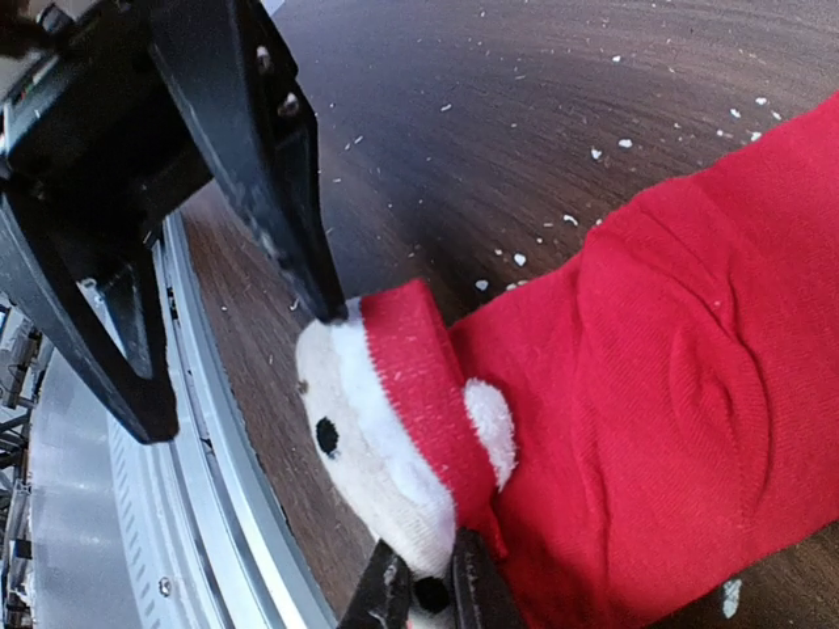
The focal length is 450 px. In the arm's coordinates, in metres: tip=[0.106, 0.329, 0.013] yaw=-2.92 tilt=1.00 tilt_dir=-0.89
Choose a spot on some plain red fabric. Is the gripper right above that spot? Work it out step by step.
Plain red fabric: at (665, 370)
Spot straight below the gripper: (460, 546)
Gap right in the image: about 0.056 m
Gap up in the image: about 0.033 m
Image right, in the arm's axes = (cos(yaw), sin(yaw)) = (cos(-2.92), sin(-2.92)) = (-0.976, -0.220)
Image up, in the arm's axes = (-sin(yaw), cos(yaw)) = (0.220, -0.976)
Move = gap right * image right + gap up * image up = 0.056 * (-0.976, -0.220) + 0.033 * (0.220, -0.976) = (-0.047, -0.045) m
New position = tip + move = (0.106, 0.329) + (-0.047, -0.045) = (0.059, 0.284) m
Length of the move = sqrt((-0.047)^2 + (-0.045)^2) = 0.065 m
Lined up (within 0.02 m)? 0.065 >= 0.02, so no
